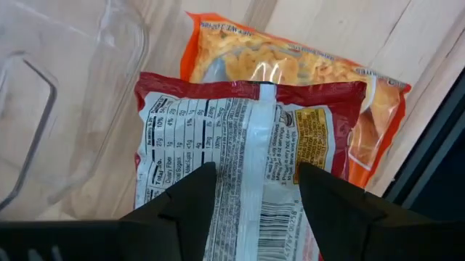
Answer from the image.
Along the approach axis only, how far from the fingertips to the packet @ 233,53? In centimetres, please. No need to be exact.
roughly 5 centimetres
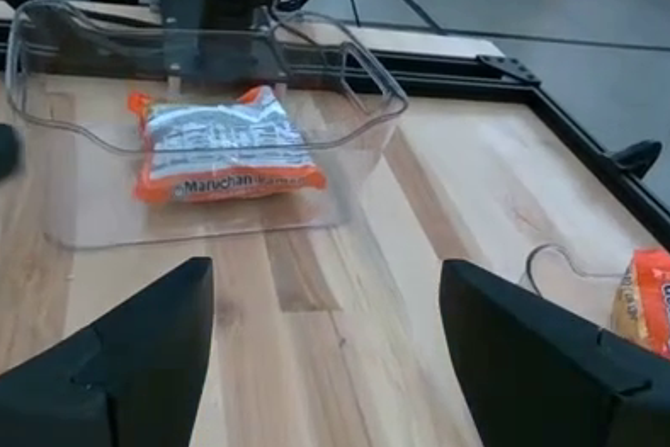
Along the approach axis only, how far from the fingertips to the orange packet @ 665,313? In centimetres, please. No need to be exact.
roughly 10 centimetres
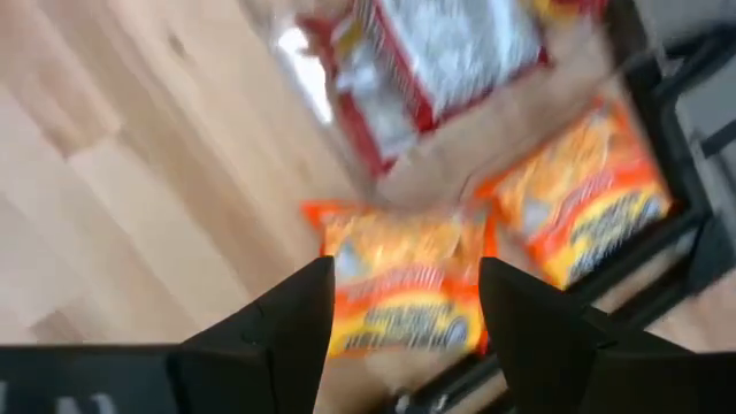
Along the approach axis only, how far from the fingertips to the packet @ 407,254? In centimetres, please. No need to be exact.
roughly 11 centimetres
